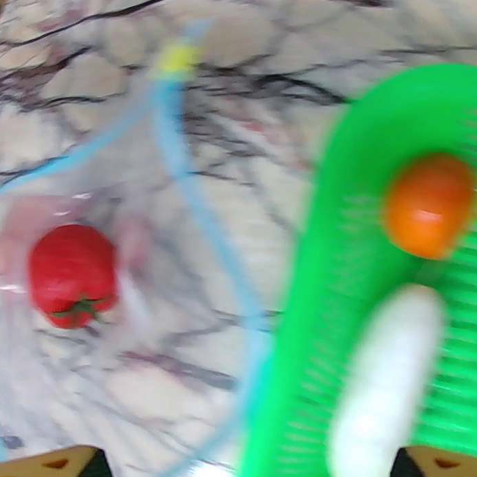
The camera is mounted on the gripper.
**Which way across the photo must the orange tomato located at (432, 198) be dragged so that it reaches the red tomato located at (73, 281)? Answer right or left.**
left

**Direction in the image for moving the orange tomato located at (432, 198) to the red tomato located at (73, 281)? Answer up or down.**
down

**Advancing 10 cm: do the gripper fingertips pass the orange tomato located at (432, 198)? Write 1 for yes and 0 for no.**
0

**If the gripper travels 41 cm the way it's pointing, do its fingertips pass the point level with the red tomato located at (73, 281)? Write 1 for yes and 0 for no.**
1

